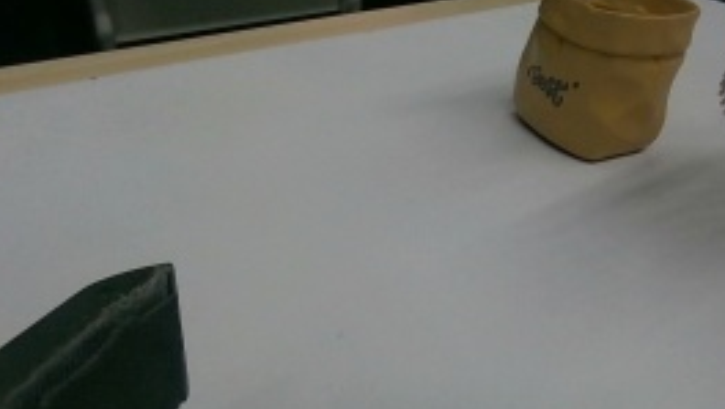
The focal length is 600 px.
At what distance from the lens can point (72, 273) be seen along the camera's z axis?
232 mm

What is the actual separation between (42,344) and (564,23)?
28.0 centimetres

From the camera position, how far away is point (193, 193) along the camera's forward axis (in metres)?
0.28

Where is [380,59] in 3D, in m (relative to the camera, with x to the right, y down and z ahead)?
(0.014, -0.099, 0.419)

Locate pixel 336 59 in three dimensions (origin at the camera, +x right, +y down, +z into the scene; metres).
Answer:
(-0.016, -0.098, 0.415)

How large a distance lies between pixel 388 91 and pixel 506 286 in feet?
0.59

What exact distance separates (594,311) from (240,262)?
0.14 meters

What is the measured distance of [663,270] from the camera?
239mm

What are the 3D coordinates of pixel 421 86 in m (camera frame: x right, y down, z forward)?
(0.039, -0.075, 0.385)

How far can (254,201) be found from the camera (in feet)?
0.90

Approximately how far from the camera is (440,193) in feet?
0.93

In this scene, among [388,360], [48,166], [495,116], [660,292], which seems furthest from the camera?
[495,116]

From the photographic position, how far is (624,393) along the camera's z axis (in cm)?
18.6

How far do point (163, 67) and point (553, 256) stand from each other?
27.2 cm

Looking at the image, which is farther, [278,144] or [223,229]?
[278,144]

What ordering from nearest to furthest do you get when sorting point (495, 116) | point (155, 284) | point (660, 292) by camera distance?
point (155, 284)
point (660, 292)
point (495, 116)

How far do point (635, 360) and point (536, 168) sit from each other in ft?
0.42

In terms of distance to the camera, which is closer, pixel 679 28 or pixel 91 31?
pixel 679 28

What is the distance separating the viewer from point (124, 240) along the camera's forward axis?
0.817 feet

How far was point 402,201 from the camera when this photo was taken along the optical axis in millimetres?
276

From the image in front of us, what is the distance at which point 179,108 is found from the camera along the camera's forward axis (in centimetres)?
34.5

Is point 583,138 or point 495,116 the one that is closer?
point 583,138

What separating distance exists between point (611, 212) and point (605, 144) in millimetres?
47
